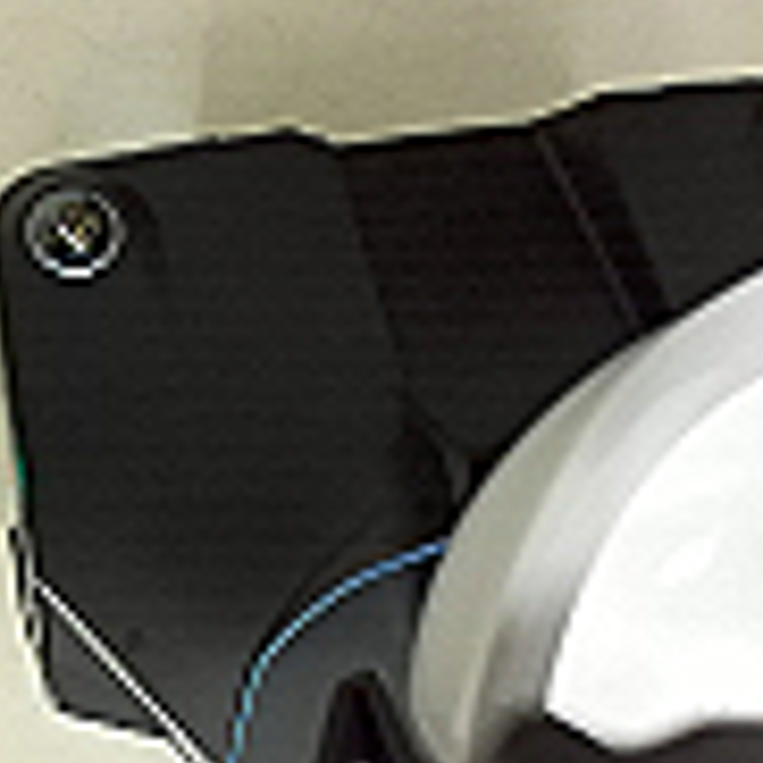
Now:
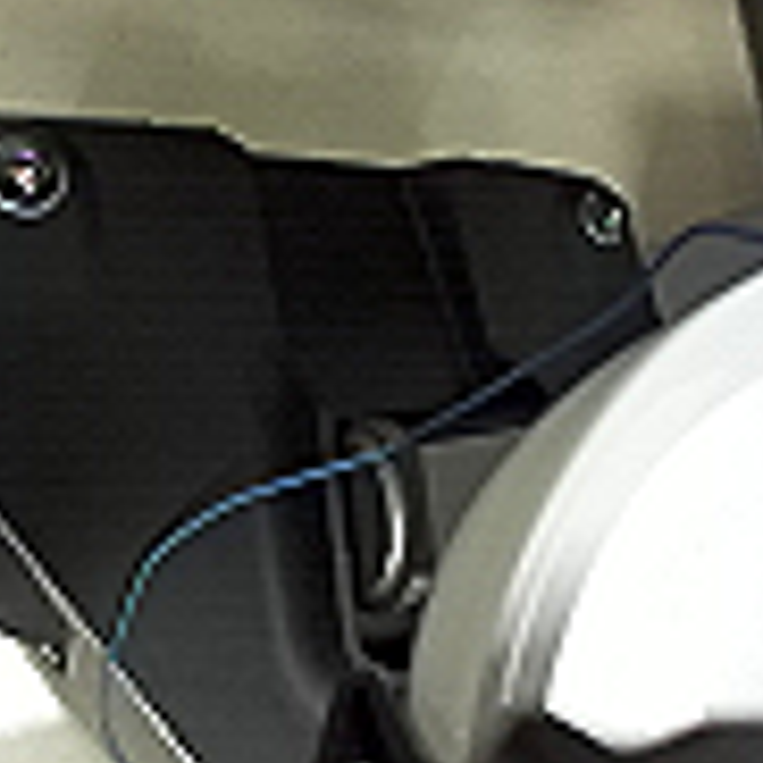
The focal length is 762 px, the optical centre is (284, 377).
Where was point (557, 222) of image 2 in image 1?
[759, 144]
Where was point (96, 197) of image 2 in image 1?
[157, 237]
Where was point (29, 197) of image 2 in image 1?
[81, 255]
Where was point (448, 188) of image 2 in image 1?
[596, 132]
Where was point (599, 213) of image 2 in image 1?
out of view
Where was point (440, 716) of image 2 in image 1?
moved
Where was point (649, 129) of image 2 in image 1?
out of view
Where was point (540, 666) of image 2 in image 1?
moved
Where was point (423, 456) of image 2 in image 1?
hidden
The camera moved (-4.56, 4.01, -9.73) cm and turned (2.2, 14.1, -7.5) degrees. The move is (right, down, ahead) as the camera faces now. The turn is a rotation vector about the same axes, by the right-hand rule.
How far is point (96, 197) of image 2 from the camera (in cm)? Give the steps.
Same point in image 1: (157, 237)
Lens distortion: small
Without the rotation = (157, 237) rotated by (-2.2, -14.1, 7.5) degrees = (-27, 229)
Disparity in x = -27 - 96 = -123 px
Pixels from centre = -27 - 284 = -311 px
Depth = (focal length × move right - pixels from centre × move ahead) / disparity = (762 × (-4.56) - (-311) × (-9.73)) / (-123) = (-3474.72 - 3026.03) / (-123) = -6500.75 / (-123) = 52.9 cm
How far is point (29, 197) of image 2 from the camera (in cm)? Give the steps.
Same point in image 1: (81, 255)
Lens distortion: small
Without the rotation = (81, 255) rotated by (-2.2, -14.1, 7.5) degrees = (-118, 233)
Disparity in x = -118 - 29 = -147 px
Pixels from centre = -118 - 284 = -402 px
Depth = (focal length × move right - pixels from centre × move ahead) / disparity = (762 × (-4.56) - (-402) × (-9.73)) / (-147) = (-3474.72 - 3911.46) / (-147) = -7386.18 / (-147) = 50.2 cm
